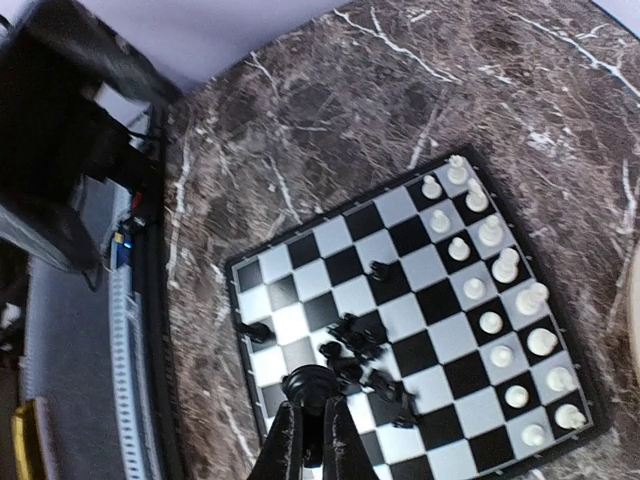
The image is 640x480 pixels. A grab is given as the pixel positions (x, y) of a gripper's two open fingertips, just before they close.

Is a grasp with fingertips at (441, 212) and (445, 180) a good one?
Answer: No

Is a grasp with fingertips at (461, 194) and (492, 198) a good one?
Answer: Yes

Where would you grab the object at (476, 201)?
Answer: [[454, 217], [498, 183]]

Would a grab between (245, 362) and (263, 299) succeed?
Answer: Yes

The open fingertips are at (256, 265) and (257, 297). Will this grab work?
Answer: No

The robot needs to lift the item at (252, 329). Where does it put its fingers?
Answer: [[250, 351], [260, 311]]

